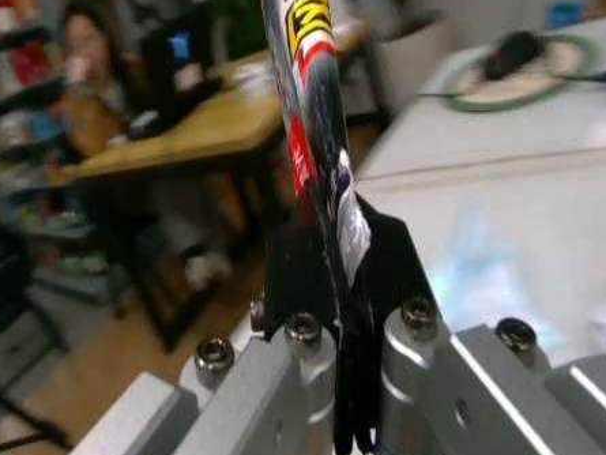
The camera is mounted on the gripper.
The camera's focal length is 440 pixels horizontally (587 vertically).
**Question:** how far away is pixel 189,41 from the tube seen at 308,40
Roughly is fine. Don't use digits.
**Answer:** one hundred fifty-five centimetres

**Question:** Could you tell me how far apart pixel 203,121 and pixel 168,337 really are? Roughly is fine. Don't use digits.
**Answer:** eighty-five centimetres

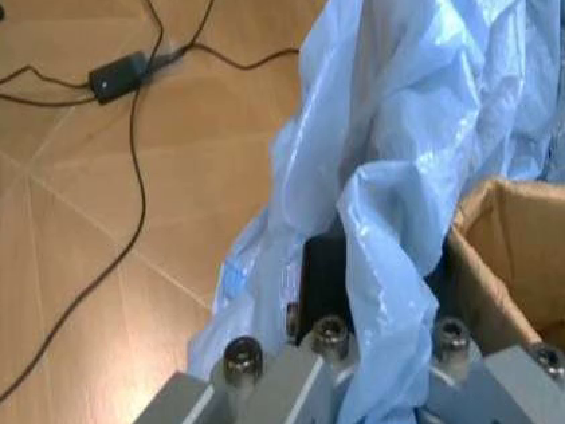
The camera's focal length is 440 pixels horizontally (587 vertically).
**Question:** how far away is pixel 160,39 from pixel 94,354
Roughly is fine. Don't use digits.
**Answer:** fifty-seven centimetres

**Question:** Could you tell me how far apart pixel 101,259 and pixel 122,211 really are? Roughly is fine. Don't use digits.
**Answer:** nine centimetres

